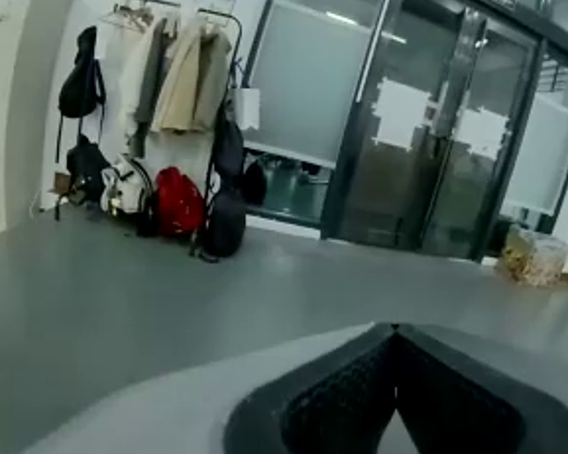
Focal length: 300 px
From the camera's viewpoint, the farther of pixel column 344, row 83 and pixel column 449, row 252 is pixel column 449, row 252.
The direct distance between pixel column 344, row 83 and pixel column 449, row 252 works out to 1.99 meters.
From where the picture was taken, pixel column 352, row 83 is about 2.28 meters away.
Pixel column 138, row 272 is at a depth of 1.76 meters.
